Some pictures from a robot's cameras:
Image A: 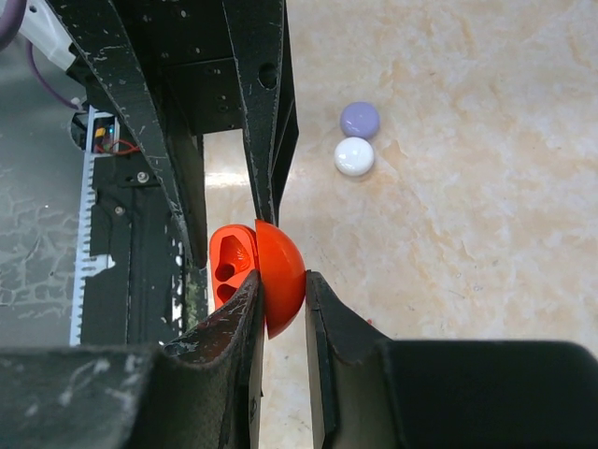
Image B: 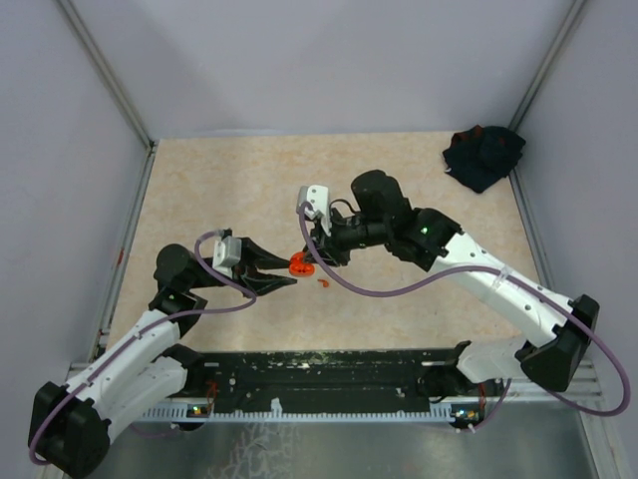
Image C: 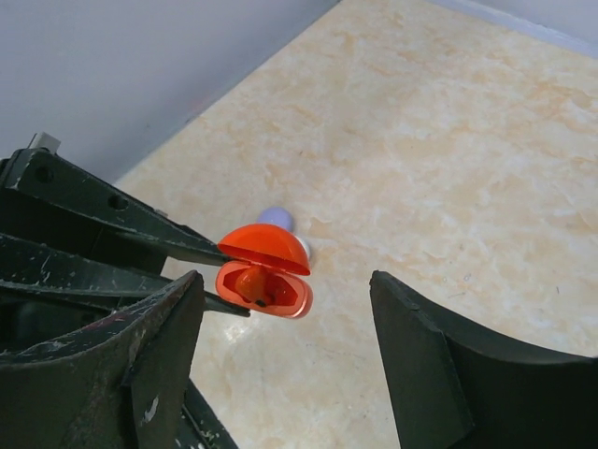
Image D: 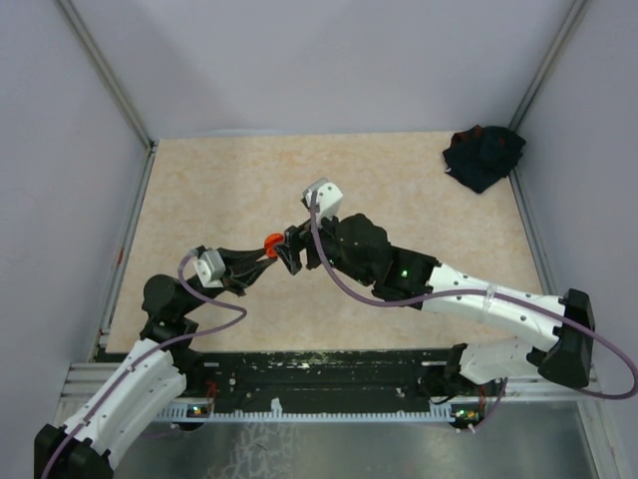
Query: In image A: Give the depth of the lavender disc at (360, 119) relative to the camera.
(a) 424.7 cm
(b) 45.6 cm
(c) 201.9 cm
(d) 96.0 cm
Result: b
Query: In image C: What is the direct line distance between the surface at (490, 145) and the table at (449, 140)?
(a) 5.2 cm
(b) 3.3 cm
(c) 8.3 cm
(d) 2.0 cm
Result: a
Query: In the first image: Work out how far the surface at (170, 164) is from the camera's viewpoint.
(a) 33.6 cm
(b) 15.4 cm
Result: b
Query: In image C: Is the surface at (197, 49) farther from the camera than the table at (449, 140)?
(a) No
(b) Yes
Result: b
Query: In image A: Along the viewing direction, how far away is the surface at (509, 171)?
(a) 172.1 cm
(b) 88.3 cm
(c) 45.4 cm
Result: c
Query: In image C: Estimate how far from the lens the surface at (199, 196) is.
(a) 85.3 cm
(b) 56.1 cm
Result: b
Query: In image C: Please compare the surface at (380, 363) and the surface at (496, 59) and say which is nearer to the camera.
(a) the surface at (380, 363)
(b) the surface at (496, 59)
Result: a
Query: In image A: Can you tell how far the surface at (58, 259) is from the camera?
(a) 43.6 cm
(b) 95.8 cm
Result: a
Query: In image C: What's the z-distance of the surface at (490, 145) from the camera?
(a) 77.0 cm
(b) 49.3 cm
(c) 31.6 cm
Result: b
